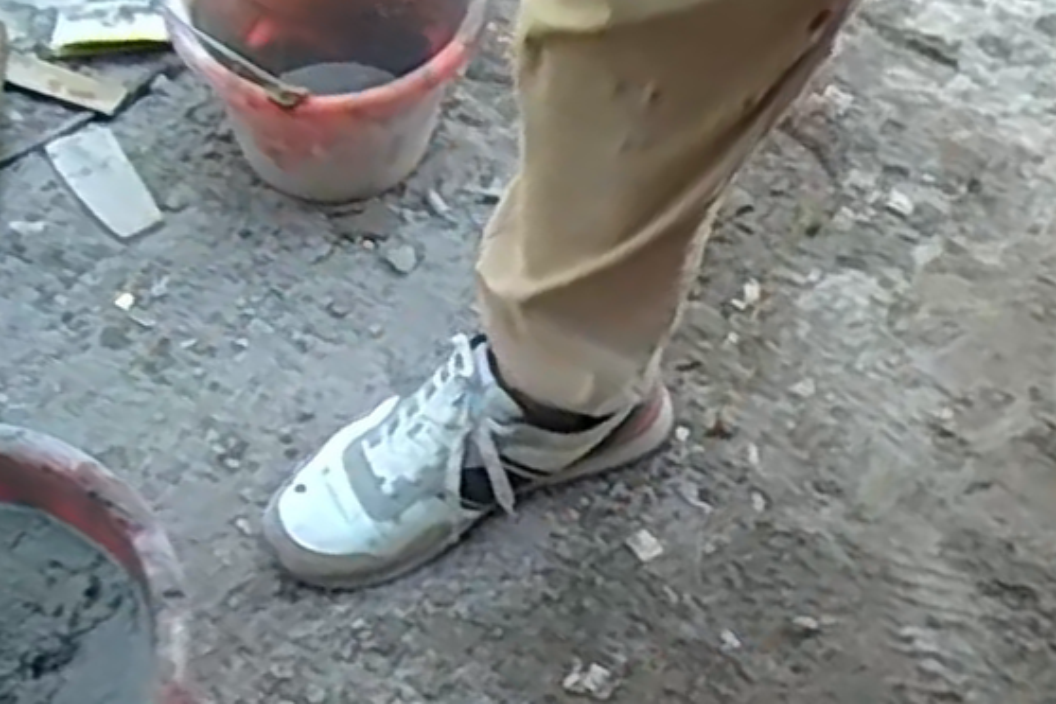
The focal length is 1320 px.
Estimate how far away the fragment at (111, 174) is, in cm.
113.4
